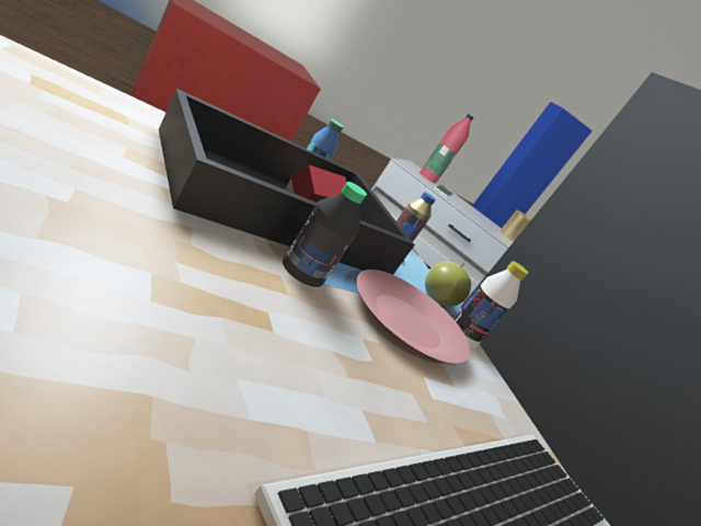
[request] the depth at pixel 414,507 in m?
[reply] 0.434
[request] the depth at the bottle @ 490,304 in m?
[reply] 0.796
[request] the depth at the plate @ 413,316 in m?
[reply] 0.794
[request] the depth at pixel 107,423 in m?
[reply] 0.359
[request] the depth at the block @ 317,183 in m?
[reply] 0.813
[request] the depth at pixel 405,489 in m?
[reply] 0.447
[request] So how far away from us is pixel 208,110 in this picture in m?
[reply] 0.845
